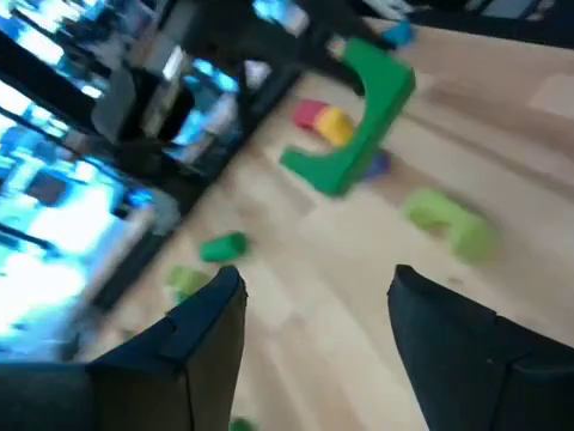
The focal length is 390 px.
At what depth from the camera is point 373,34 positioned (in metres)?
0.158

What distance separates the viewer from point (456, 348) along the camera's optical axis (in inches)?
2.84

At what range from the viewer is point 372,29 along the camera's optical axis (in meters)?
0.159

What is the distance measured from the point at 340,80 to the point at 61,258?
4.228m

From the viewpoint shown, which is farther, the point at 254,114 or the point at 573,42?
the point at 254,114

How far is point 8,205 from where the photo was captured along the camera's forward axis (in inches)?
141.20

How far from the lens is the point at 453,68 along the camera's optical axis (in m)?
0.382

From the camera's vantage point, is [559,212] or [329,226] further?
[329,226]

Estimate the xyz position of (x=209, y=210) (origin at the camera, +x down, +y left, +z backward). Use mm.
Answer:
(-8, 116, -579)

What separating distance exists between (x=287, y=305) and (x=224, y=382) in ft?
1.016

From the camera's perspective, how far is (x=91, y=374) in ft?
0.114

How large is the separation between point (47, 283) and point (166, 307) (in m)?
3.813

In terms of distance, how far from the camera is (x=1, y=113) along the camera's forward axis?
3.368 m

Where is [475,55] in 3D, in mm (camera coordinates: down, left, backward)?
(-152, -179, -370)

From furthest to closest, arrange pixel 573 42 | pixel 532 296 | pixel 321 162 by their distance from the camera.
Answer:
1. pixel 573 42
2. pixel 532 296
3. pixel 321 162

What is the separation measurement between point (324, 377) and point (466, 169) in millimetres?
208

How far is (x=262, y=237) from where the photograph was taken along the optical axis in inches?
18.20

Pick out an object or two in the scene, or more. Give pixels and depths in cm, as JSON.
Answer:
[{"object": "arch", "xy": [382, 98], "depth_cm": 15.4}]
